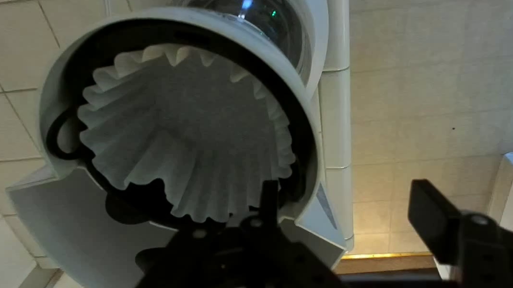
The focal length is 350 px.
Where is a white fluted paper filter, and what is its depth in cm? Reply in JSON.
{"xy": [181, 115], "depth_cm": 25.0}
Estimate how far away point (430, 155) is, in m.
1.59
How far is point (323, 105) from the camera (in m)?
0.49
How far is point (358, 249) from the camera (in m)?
1.94
